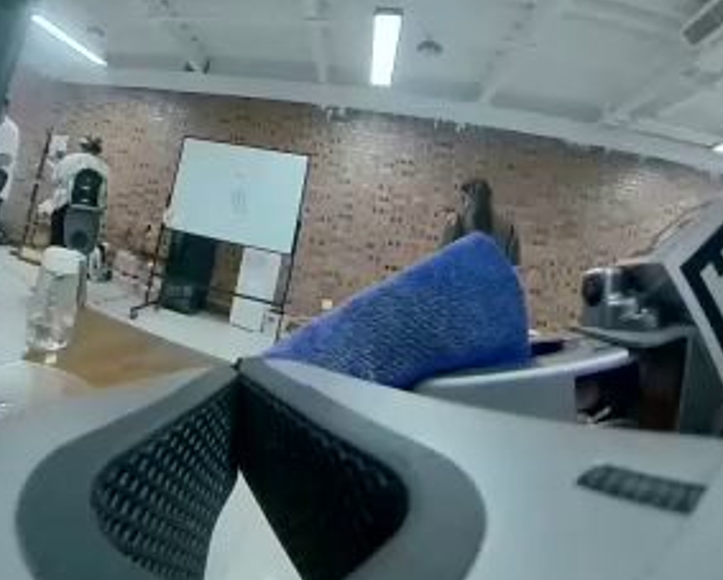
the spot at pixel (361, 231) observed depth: 148 inches
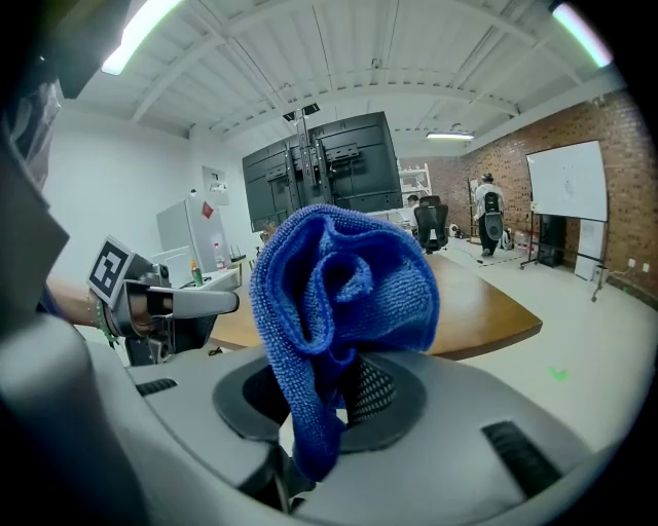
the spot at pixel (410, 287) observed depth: 3 inches
